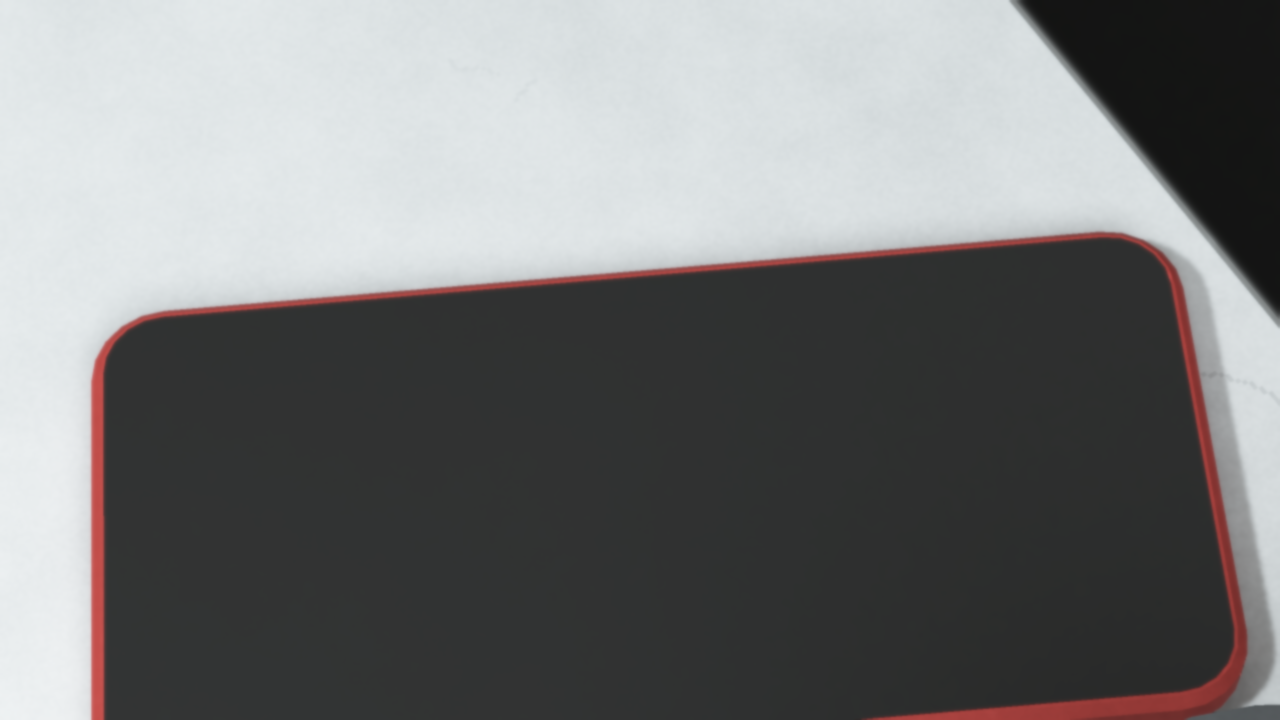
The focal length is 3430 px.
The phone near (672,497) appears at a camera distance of 48.6 centimetres.
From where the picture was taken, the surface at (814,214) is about 51.8 centimetres away.
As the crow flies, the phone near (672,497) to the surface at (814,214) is 5.7 centimetres.
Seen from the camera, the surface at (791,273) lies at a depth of 50.3 centimetres.
